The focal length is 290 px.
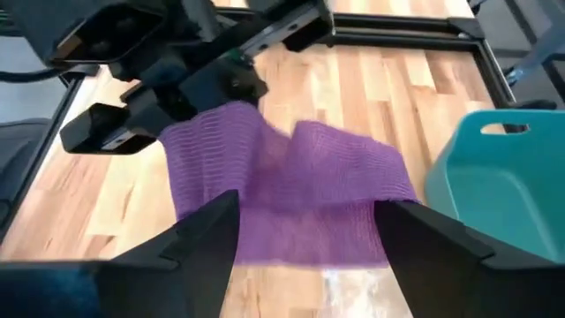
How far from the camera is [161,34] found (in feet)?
0.490

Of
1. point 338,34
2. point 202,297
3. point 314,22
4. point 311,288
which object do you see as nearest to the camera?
point 202,297

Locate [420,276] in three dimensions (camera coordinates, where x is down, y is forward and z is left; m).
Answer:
(0.033, 0.077, -0.038)

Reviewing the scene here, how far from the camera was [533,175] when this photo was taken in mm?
396

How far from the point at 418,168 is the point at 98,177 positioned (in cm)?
46.8

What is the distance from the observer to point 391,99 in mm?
494

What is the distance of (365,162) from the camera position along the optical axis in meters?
0.113

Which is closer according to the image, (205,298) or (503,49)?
(205,298)

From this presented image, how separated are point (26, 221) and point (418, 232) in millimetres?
474

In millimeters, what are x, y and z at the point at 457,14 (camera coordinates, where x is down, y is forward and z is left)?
(-306, 606, -379)

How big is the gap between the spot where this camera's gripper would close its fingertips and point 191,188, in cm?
6.9

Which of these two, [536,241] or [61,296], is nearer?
[61,296]

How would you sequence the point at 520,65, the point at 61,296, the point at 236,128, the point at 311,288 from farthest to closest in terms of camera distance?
1. the point at 520,65
2. the point at 311,288
3. the point at 236,128
4. the point at 61,296

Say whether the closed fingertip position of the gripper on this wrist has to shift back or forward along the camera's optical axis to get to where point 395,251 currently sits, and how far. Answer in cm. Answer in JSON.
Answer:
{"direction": "back", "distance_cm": 1.8}

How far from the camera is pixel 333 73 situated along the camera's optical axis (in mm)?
518

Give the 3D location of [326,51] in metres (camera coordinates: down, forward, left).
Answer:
(-0.202, 0.546, -0.087)

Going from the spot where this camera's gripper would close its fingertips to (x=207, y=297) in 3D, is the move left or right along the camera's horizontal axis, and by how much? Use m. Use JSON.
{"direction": "left", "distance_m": 0.029}

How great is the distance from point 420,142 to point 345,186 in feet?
1.287

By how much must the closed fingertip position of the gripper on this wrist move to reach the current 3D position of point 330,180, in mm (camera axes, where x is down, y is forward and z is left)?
(-9, 8, -10)

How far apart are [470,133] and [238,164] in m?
0.342

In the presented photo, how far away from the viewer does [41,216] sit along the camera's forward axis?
1.221ft

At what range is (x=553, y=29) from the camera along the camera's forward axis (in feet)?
3.893

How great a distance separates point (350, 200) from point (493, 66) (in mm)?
580

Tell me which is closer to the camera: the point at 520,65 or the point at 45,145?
the point at 45,145

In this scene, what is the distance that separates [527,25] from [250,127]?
2.279m

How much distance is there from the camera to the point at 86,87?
48.2cm

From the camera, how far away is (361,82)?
51.0cm
